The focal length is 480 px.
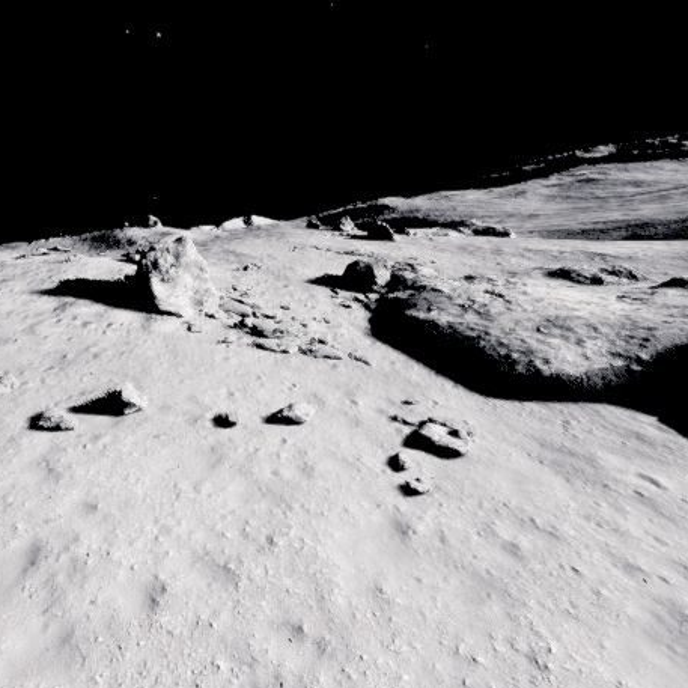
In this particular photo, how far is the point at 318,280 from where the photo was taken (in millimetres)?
31584

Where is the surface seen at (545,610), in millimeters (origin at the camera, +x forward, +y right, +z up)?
(7701, 2989, -3922)

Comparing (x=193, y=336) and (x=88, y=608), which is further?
(x=193, y=336)

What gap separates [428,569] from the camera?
8.36m

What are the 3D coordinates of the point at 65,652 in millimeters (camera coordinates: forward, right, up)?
(6192, -3434, -3756)

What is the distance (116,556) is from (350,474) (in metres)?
4.84

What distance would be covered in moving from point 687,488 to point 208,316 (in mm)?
16433

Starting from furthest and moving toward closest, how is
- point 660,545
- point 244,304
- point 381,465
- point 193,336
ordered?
point 244,304
point 193,336
point 381,465
point 660,545

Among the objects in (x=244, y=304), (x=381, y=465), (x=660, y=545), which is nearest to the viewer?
(x=660, y=545)

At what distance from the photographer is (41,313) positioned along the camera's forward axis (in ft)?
55.4

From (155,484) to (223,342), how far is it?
8.36m

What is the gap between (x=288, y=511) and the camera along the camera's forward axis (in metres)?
9.35

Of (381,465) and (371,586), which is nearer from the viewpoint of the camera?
(371,586)

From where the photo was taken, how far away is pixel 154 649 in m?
6.37

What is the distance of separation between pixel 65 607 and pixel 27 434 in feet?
16.7

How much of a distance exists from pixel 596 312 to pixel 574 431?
397 inches

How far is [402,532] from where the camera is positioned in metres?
9.29

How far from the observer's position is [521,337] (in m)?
19.5

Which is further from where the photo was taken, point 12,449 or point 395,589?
point 12,449

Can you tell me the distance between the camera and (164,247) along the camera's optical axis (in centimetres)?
2017

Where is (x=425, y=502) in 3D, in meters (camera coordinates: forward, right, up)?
(10.32, 1.65, -3.19)

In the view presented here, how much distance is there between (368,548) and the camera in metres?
8.74

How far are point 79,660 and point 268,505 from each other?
12.6 feet
